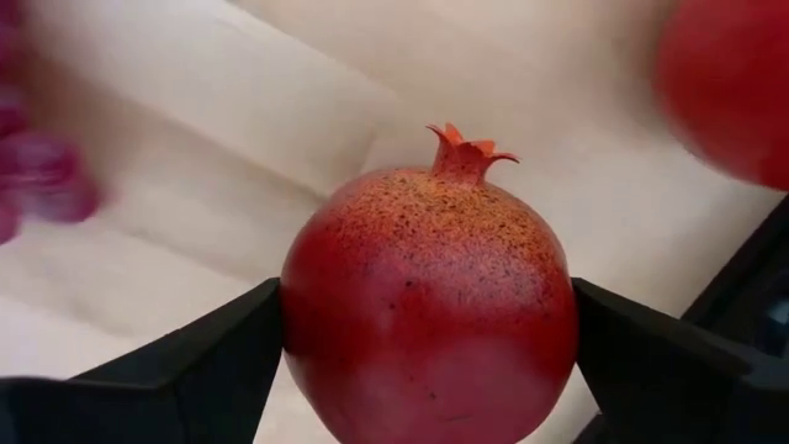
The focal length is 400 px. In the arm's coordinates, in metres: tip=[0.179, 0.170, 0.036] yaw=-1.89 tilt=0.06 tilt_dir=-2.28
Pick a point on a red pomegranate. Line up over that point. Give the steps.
Red pomegranate: at (428, 297)
Going straight down, the gripper lands at: (430, 293)
Offset right in the picture ≈ -0.005 m
Offset up in the picture ≈ 0.015 m
Picture right, in the arm's axes = (cos(yaw), sin(yaw)) = (cos(-1.89), sin(-1.89)) = (-0.314, -0.949)
Picture up, in the arm's axes = (-sin(yaw), cos(yaw)) = (0.949, -0.314)
Move = offset right · picture right + offset up · picture up = -0.005 · (-0.314, -0.949) + 0.015 · (0.949, -0.314) = (0.016, 0.000) m
Goal = tip + move = (0.179, 0.170) + (0.016, 0.000) = (0.195, 0.170) m
Length of the move = √(0.016² + 0.000²) = 0.016 m
Lined up already (within 0.02 m)? 0.016 < 0.02, so yes
